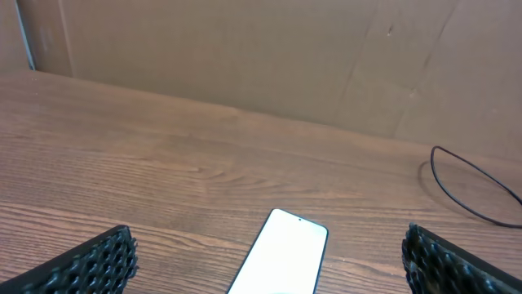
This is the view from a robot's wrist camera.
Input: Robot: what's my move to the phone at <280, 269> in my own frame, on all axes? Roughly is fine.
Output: Right 2 cm / down 15 cm / forward 11 cm.
